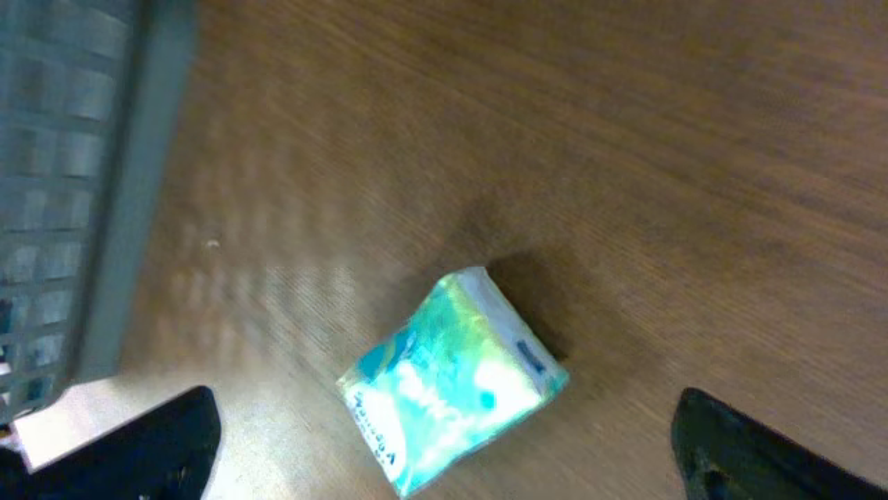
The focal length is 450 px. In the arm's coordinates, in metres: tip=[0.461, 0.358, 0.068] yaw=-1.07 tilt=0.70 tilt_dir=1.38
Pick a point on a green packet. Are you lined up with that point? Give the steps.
Green packet: at (464, 374)
Going straight down, the gripper lands at: (531, 362)
Error right in the image ≈ -0.019 m
Error up in the image ≈ -0.004 m
Image right, in the arm's axes = (cos(yaw), sin(yaw)) = (cos(-1.07), sin(-1.07)) = (0.480, -0.877)
Image up, in the arm's axes = (-sin(yaw), cos(yaw)) = (0.877, 0.480)
Move = error right · image right + error up · image up = -0.019 · (0.480, -0.877) + (-0.004) · (0.877, 0.480) = (-0.013, 0.015) m
New position = tip + move = (0.461, 0.358) + (-0.013, 0.015) = (0.448, 0.373) m
Length of the move = √((-0.013)² + 0.015²) = 0.01985 m
Lined up (within 0.02 m)? 0.01985 < 0.02, so yes
